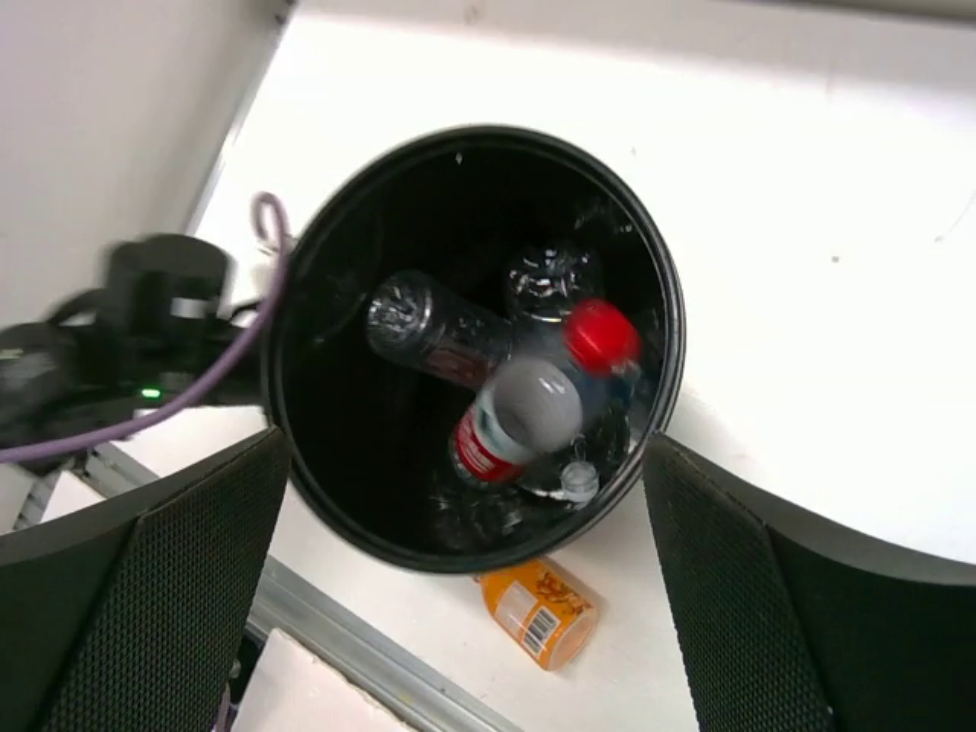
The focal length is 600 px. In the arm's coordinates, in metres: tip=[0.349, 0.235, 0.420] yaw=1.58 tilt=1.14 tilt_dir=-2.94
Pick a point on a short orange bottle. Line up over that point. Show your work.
Short orange bottle: at (540, 610)
Spot straight below the gripper: (652, 487)
Gap right in the picture ≈ -0.083 m
Gap up in the picture ≈ -0.097 m
Picture right, in the arm's axes = (cos(yaw), sin(yaw)) = (cos(1.58), sin(1.58)) = (-0.009, 1.000)
Picture up, in the arm's axes = (-sin(yaw), cos(yaw)) = (-1.000, -0.009)
Move = gap right × picture right + gap up × picture up = -0.083 × (-0.009, 1.000) + (-0.097) × (-1.000, -0.009) = (0.098, -0.082) m
Goal = tip + move = (0.349, 0.235) + (0.098, -0.082) = (0.447, 0.153) m
Length of the move = √(0.098² + (-0.082)²) = 0.128 m
Lined up before moving (within 0.02 m)? 0.128 ≥ 0.02, so no
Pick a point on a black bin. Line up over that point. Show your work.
Black bin: at (446, 206)
Spot straight below the gripper: (652, 487)
Gap right in the picture ≈ -0.095 m
Gap up in the picture ≈ 0.172 m
Picture right, in the arm's axes = (cos(yaw), sin(yaw)) = (cos(1.58), sin(1.58)) = (-0.009, 1.000)
Picture up, in the arm's axes = (-sin(yaw), cos(yaw)) = (-1.000, -0.009)
Move = gap right × picture right + gap up × picture up = -0.095 × (-0.009, 1.000) + 0.172 × (-1.000, -0.009) = (-0.171, -0.097) m
Goal = tip + move = (0.349, 0.235) + (-0.171, -0.097) = (0.178, 0.138) m
Length of the move = √((-0.171)² + (-0.097)²) = 0.197 m
Lined up before moving (within 0.02 m)? 0.197 ≥ 0.02, so no
